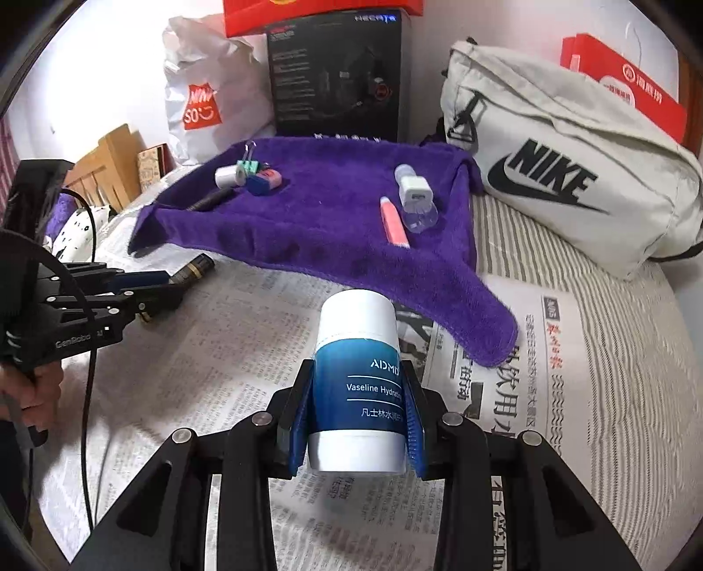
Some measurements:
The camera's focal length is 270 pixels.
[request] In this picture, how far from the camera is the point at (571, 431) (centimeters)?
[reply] About 10.7cm.
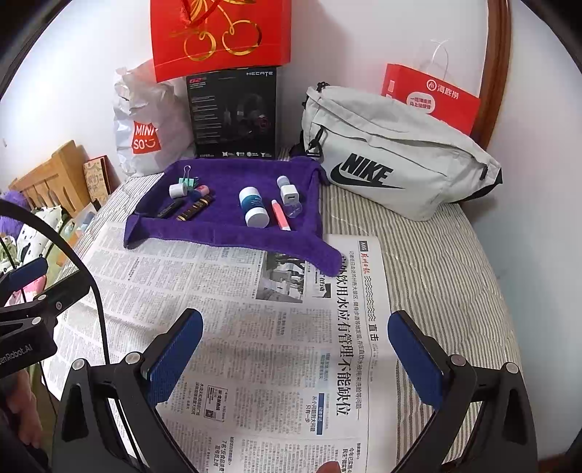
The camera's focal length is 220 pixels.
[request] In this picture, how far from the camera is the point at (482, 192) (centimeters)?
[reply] About 36.6cm.
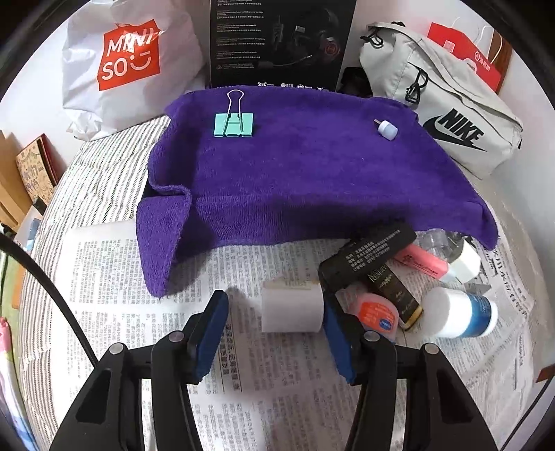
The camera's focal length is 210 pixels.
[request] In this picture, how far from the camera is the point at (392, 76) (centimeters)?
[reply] About 22.2cm.
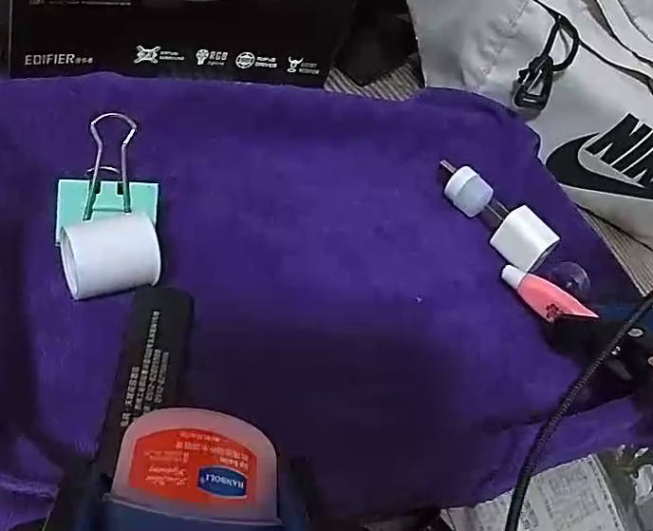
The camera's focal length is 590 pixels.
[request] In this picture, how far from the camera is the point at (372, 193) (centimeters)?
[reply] About 31.7cm.
